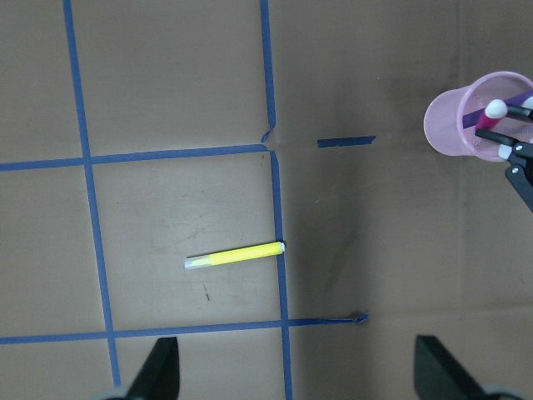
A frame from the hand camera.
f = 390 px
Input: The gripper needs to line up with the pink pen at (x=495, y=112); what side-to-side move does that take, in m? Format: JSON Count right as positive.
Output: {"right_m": 0.190}
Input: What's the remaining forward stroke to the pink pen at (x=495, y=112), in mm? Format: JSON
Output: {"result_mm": 196}
